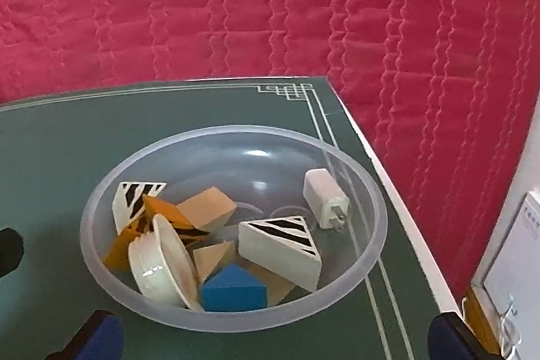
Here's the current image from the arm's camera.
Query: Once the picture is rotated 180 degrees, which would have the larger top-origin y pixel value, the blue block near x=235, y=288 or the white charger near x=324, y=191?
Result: the white charger
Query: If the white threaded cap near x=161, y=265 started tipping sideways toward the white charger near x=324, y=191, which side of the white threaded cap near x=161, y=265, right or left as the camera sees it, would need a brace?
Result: right
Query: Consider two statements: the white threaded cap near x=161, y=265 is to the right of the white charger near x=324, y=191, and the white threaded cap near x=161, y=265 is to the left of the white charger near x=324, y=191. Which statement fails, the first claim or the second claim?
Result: the first claim
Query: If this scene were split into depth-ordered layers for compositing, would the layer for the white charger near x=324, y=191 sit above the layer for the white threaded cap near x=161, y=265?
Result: no
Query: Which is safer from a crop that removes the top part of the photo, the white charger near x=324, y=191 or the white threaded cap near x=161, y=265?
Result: the white threaded cap
